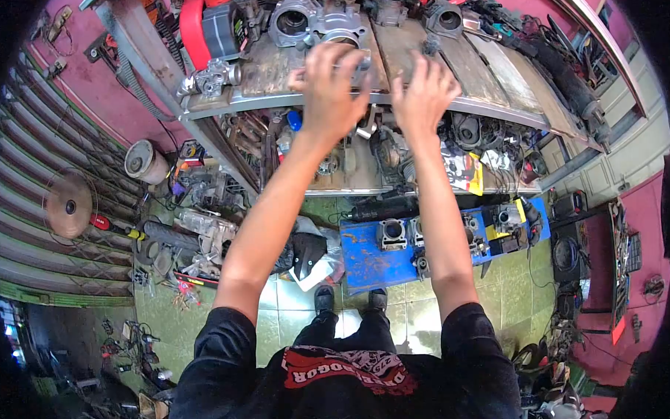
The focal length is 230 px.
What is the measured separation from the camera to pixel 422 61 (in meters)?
0.270

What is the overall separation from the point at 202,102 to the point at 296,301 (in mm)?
1246

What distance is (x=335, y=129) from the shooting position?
305mm

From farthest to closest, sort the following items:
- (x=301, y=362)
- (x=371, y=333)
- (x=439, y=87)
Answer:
(x=371, y=333) > (x=439, y=87) > (x=301, y=362)

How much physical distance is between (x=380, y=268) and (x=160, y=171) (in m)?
1.673

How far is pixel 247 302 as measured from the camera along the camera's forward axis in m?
0.279

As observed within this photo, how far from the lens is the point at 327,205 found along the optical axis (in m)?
1.451

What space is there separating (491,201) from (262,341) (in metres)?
1.786

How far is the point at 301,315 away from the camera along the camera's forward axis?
4.110 ft

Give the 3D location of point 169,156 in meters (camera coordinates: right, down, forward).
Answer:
(-1.317, -0.420, 1.423)

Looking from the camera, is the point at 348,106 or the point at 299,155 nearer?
the point at 348,106

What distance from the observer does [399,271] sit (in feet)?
2.915

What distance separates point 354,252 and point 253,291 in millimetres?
641

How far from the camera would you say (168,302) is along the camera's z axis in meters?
1.258

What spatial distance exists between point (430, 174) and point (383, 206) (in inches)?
38.83

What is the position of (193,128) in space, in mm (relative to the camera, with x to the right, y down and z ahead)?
(-340, -192, 444)

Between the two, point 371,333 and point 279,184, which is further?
point 371,333

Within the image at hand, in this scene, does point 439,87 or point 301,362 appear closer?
point 301,362

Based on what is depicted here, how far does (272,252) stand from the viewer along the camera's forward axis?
330 millimetres

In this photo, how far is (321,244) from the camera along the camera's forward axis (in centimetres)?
121.7

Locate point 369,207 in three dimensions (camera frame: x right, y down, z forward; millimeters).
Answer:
(204, -11, 1340)

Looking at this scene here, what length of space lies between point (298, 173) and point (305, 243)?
936 mm

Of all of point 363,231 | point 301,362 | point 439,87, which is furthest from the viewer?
point 363,231
